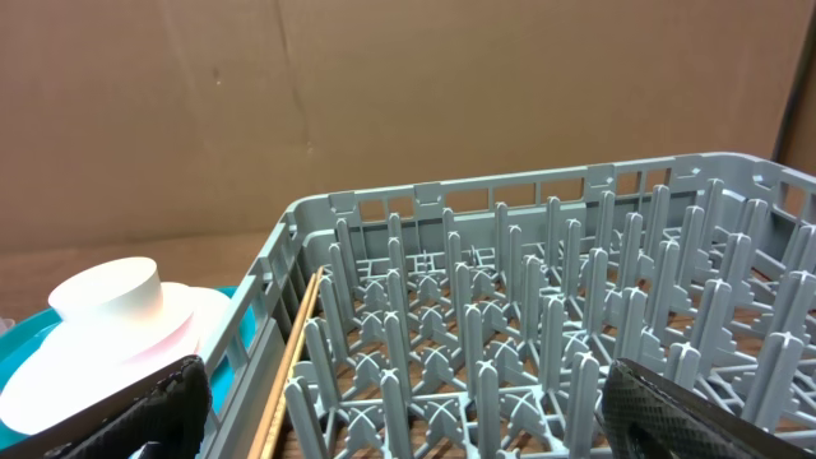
Aligning the claw with the thin tan stick near (262, 434) in the gripper frame takes 3.7 inches to the left and 6.5 inches down.
I need to move sideways to line up with the grey dish rack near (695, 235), and the move is 10.4 inches to the right.
In the pointing direction, the distance still to close between the jaws and the thin tan stick near (262, 434) is 4.6 inches.
Depth-wise, along the approach, the grey dish rack lies in front of the fingers by 10.6 inches.
